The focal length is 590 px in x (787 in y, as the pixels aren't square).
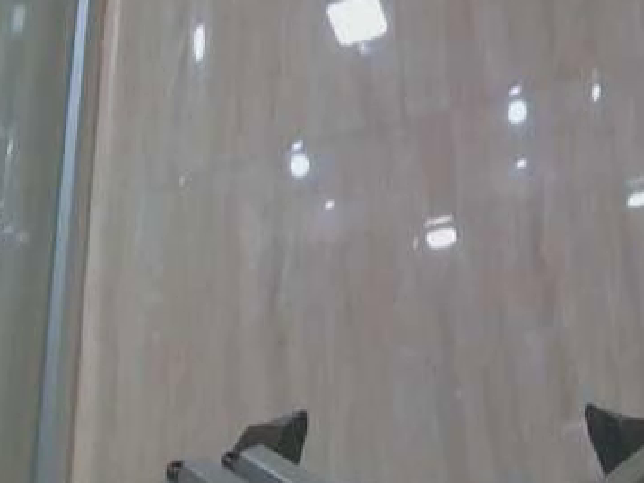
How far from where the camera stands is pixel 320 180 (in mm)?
901

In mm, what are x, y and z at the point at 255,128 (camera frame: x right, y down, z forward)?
(-99, -136, 972)

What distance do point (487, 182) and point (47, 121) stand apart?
76.6 cm

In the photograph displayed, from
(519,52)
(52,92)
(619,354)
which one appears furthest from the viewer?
(52,92)

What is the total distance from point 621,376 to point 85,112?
924 millimetres

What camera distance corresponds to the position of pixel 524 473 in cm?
68.3

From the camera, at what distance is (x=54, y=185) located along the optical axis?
1.060 metres

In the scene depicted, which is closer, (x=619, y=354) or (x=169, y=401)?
(x=619, y=354)

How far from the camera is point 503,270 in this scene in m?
0.758

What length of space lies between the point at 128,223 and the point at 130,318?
0.123 m

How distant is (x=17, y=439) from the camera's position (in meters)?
0.936

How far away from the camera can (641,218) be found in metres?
0.702

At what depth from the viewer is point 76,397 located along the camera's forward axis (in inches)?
38.27

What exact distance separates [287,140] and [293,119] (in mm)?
28

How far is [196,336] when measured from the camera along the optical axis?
91.3 cm

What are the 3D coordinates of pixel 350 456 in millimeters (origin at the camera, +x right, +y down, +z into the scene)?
(41, 213, 775)

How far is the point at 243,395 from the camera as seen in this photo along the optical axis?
2.818ft

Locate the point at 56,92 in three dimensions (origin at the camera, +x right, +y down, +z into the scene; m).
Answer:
(-0.453, -0.195, 1.122)

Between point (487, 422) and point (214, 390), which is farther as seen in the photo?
point (214, 390)

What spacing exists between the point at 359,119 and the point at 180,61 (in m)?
0.353

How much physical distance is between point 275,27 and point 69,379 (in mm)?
526

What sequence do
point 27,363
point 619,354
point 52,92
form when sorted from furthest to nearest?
1. point 52,92
2. point 27,363
3. point 619,354

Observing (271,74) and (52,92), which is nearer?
(271,74)
